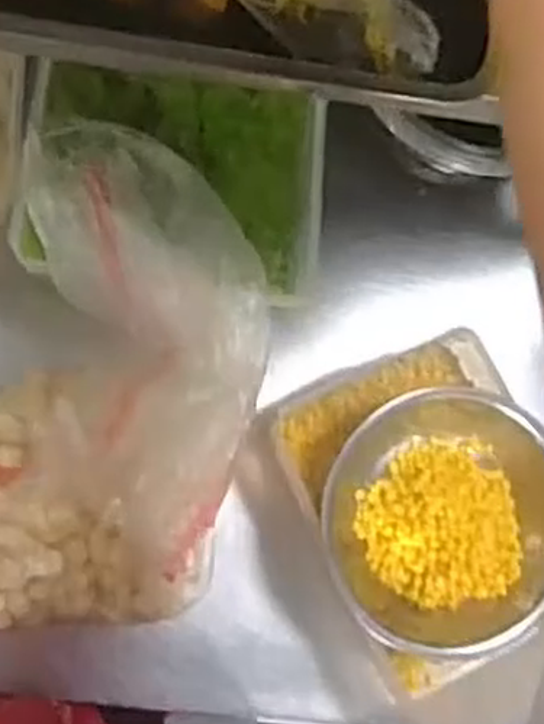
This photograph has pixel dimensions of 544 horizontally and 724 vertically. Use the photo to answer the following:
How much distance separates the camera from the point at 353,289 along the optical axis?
1070mm

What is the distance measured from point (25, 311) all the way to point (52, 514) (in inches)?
7.00

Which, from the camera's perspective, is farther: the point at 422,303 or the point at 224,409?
the point at 422,303

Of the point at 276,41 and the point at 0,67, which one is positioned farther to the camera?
the point at 0,67

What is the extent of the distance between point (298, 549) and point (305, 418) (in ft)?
0.412

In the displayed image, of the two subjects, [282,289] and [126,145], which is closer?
[126,145]

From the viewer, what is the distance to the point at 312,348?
109.4 cm

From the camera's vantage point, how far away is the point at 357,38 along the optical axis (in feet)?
2.062

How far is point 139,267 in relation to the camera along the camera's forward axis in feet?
2.565

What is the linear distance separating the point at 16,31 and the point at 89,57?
0.049m

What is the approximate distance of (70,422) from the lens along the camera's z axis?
791 millimetres

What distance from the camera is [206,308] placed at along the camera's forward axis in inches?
31.13

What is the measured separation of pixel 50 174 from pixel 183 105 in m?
0.167

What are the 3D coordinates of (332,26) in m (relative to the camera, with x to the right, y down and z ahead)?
(0.037, -0.205, 0.625)

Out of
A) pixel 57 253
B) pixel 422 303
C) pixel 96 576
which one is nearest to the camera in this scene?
pixel 57 253

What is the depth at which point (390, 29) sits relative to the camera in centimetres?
62.0

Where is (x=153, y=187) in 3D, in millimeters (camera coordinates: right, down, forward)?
(-93, -136, 793)

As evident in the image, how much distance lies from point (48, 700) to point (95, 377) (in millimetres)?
283

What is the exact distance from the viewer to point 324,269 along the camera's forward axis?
1073mm

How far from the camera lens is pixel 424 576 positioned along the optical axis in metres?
0.883

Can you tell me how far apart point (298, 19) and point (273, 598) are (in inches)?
20.90

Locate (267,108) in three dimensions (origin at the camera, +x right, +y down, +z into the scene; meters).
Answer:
(-0.004, -0.215, 0.863)

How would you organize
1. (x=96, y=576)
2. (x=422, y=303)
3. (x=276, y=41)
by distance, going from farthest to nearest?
1. (x=422, y=303)
2. (x=96, y=576)
3. (x=276, y=41)
